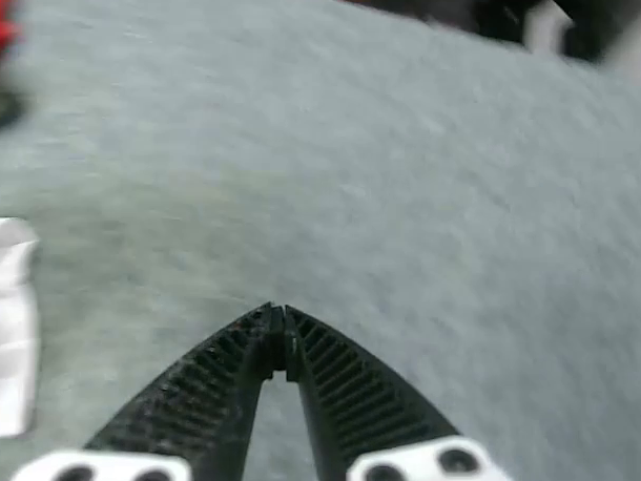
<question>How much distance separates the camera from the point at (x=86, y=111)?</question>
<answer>Approx. 38.9 cm</answer>
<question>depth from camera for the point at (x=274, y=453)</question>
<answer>Approx. 32.4 cm</answer>
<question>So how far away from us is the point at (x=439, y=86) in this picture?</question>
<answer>Approx. 39.3 cm</answer>
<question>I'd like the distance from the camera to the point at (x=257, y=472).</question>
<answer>Approx. 32.1 cm</answer>
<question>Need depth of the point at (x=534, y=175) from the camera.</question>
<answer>Approx. 37.2 cm</answer>
